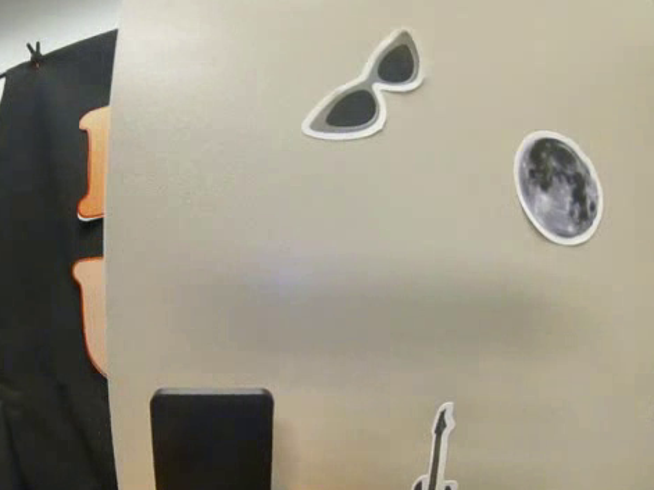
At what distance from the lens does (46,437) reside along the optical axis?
0.728m

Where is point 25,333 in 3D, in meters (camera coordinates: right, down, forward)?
(-0.613, 0.194, 0.768)

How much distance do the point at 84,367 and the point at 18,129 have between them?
2.145 ft

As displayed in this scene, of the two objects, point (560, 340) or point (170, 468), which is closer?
point (170, 468)

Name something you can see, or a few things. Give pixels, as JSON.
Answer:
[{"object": "shoe cabinet door", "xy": [435, 282]}, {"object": "round moon sticker", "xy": [557, 188]}, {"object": "little guitar sticker", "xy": [431, 486]}]

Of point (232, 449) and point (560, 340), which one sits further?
point (560, 340)

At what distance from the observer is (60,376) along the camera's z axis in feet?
2.463

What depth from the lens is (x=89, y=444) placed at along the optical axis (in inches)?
28.43

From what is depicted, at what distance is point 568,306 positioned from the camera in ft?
0.510

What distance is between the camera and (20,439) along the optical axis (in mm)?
723

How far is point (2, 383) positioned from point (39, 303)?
0.768 feet

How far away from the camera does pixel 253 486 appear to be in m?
0.109

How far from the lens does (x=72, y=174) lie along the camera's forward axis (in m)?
0.817

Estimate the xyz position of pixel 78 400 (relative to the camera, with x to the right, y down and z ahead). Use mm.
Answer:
(-478, 342, 740)

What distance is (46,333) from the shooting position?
76.7 cm

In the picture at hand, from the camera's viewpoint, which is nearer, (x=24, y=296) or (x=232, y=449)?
(x=232, y=449)

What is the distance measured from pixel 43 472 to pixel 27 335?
35.8 cm

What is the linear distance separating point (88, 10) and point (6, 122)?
0.416 meters
